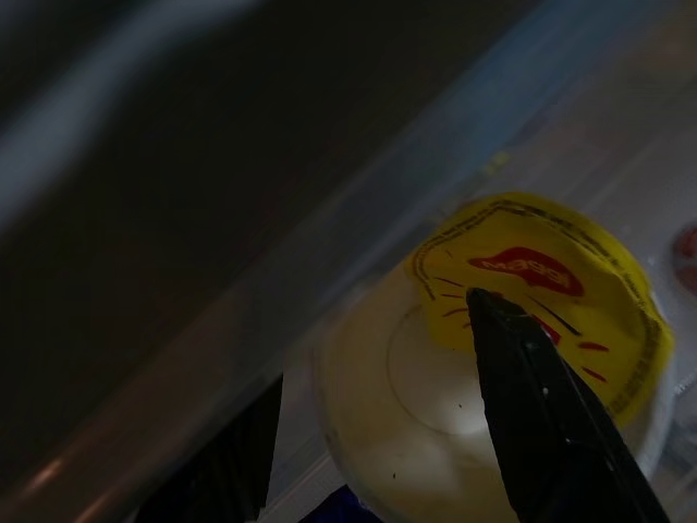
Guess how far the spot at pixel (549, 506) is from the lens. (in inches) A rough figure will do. ~3 in
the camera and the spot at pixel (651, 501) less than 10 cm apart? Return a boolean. true
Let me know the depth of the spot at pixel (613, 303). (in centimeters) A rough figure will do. ~10 cm
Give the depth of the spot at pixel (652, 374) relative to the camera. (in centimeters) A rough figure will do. ~8 cm
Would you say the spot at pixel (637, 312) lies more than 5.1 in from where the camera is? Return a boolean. false
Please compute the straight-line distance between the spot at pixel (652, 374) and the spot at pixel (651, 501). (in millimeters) ~28 mm
